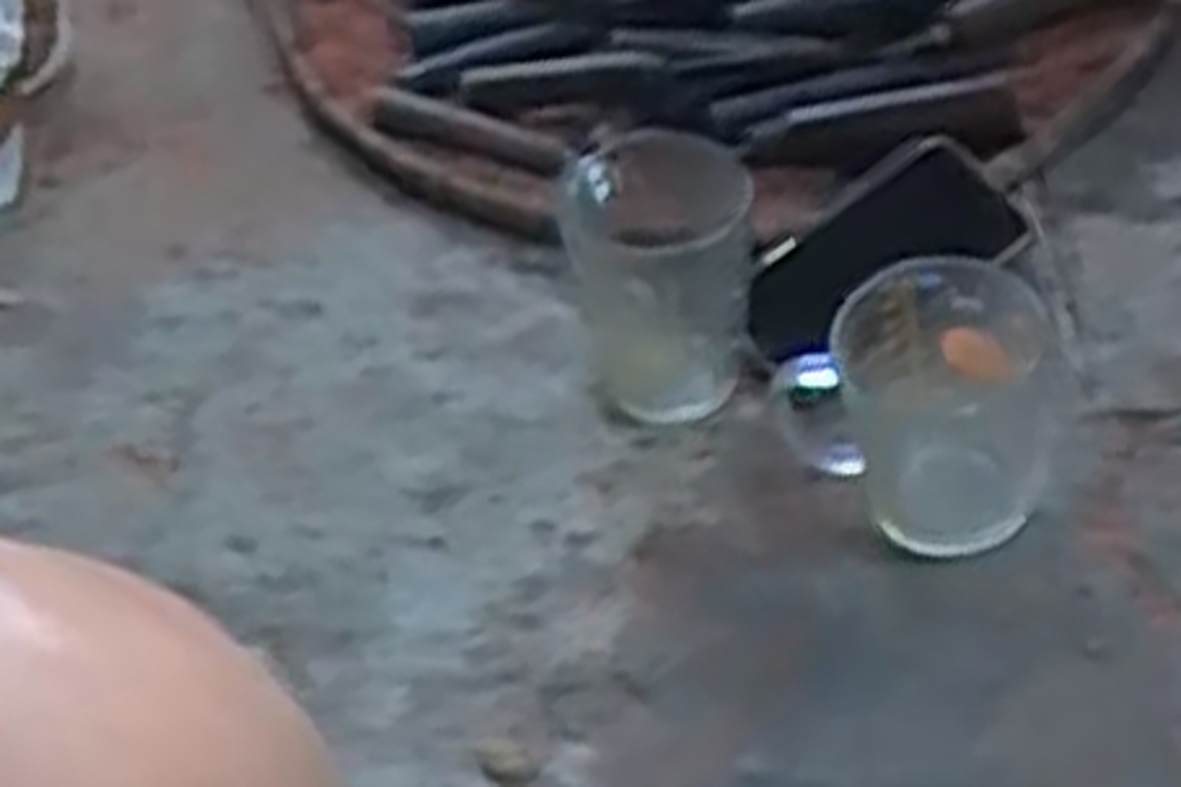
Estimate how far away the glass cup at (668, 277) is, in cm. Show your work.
Edge pixels: (656, 129), (656, 427)
Actual size ~ 13.7 cm
Size in the image = 427 - 129 = 298 px
Focal length ~ 1870 px
Depth = focal length * actual size / size in the image = 1870 * 13.7 / 298 = 86.0 cm
